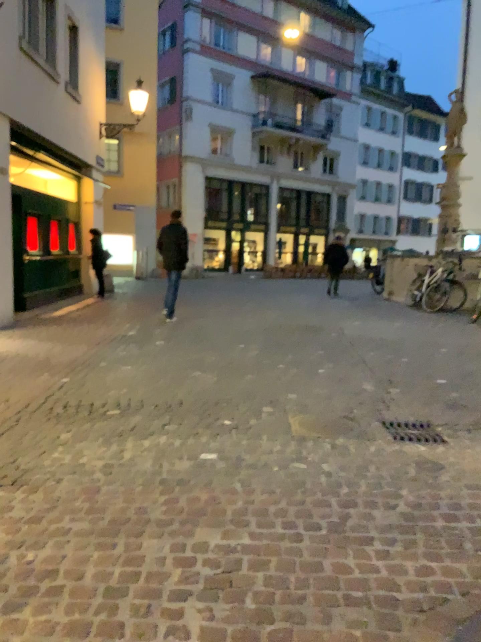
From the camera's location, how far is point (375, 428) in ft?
12.6

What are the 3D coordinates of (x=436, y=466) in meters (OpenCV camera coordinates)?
(1.16, 0.90, 3.15)

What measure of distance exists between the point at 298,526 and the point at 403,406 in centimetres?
222

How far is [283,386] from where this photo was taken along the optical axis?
490 cm

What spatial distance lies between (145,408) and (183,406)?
30 cm

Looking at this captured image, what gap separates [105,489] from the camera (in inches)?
111

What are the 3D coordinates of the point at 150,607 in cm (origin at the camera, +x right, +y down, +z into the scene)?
(-32, 105, 191)

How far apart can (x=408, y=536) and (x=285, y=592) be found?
0.69 metres

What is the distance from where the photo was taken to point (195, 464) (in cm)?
316

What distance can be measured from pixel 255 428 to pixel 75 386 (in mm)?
1904

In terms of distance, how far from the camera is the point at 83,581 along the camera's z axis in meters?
2.06

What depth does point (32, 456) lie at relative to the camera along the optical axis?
328 cm

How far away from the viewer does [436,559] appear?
220cm

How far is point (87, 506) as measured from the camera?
2631mm

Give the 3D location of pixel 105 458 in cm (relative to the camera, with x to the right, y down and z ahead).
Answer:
(-81, 88, 322)

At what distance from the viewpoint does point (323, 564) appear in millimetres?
2162

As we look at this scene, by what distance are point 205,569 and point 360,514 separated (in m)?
0.85
